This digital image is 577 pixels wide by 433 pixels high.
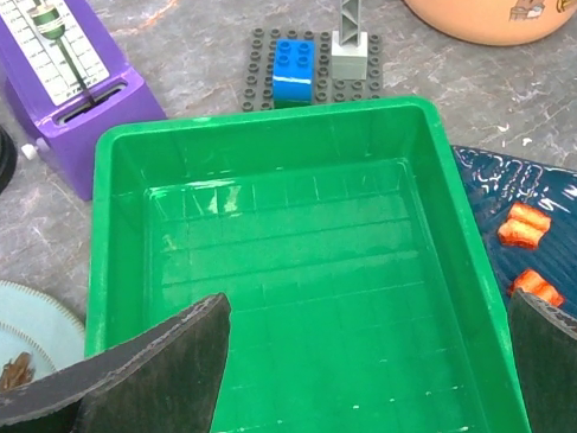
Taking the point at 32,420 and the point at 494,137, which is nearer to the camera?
the point at 32,420

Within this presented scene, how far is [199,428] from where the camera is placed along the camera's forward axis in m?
0.125

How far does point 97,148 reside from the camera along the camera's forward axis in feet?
1.255

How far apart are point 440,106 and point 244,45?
0.656 feet

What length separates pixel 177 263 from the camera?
1.296 feet

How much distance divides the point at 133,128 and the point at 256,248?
121 mm

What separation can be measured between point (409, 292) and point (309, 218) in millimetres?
98

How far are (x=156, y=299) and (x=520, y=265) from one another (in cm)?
26.9

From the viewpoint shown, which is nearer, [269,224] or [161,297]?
[161,297]

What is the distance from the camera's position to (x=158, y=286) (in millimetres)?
386

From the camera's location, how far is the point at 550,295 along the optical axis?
1.086 ft

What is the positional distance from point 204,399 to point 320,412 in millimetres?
222

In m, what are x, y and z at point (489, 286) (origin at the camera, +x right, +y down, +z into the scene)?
(0.126, 0.044, 0.303)

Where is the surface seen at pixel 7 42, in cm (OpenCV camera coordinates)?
(-16.9, -10.6, 35.0)

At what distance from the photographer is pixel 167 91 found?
1.614ft

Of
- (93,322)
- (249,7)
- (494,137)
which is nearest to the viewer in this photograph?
(93,322)

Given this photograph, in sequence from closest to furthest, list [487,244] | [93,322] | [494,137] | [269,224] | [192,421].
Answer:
[192,421], [93,322], [487,244], [269,224], [494,137]

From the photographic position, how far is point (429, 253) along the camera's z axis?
0.384 metres

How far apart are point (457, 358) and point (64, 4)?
0.346 metres

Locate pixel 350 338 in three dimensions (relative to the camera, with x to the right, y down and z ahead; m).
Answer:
(0.044, 0.086, 0.354)

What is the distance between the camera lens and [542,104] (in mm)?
461

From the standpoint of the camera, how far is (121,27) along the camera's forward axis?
0.540 meters
